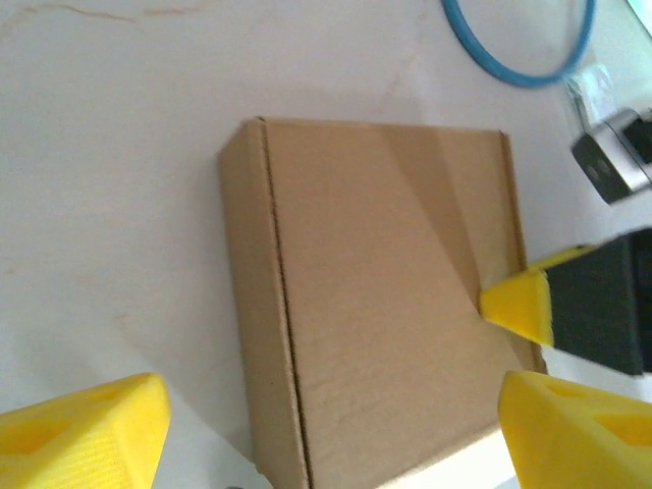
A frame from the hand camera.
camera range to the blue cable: 0.279 m
